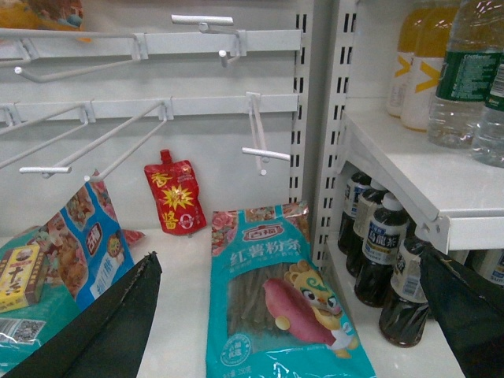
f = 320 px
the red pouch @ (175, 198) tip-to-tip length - 17.6 centimeters
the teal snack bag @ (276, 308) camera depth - 43.1 centimeters
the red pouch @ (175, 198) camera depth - 62.5 centimeters
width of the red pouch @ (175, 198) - 9.1 centimeters
